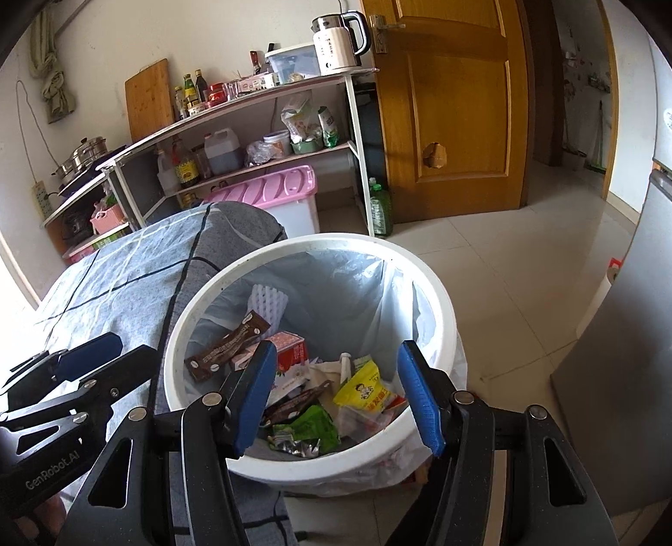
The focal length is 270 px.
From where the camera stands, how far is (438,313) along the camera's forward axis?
184mm

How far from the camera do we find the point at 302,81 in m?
0.71

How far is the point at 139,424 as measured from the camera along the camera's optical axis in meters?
0.06

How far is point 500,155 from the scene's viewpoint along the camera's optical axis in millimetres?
1031

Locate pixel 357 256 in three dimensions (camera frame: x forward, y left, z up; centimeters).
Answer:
(28.1, -2.3, 1.8)

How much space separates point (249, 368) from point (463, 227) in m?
1.26

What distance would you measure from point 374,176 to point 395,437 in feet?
3.91

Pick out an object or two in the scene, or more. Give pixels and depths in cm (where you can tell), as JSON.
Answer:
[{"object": "white trash bin", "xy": [441, 293], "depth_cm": 19.4}, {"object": "pink carton", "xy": [289, 349], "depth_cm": 23.9}, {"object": "grey fridge", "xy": [631, 336]}, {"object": "green wrapper", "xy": [311, 427], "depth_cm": 20.6}, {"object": "brown wrapper", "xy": [227, 347], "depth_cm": 23.0}, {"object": "yellow packet", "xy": [363, 390], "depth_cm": 22.6}]

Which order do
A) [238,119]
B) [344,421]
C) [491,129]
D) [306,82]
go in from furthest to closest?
[238,119], [491,129], [306,82], [344,421]

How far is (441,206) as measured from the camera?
3.931 feet

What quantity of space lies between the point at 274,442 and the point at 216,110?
103.6cm

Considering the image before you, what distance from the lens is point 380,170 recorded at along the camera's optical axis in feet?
3.78

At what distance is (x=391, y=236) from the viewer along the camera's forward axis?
3.903ft

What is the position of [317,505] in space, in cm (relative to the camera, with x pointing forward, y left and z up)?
(42.6, 4.2, -52.0)

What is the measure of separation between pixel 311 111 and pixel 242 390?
1222 mm

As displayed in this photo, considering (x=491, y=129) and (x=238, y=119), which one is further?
(x=238, y=119)

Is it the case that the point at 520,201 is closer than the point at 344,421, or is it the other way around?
the point at 344,421

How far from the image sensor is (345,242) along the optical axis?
0.28 meters
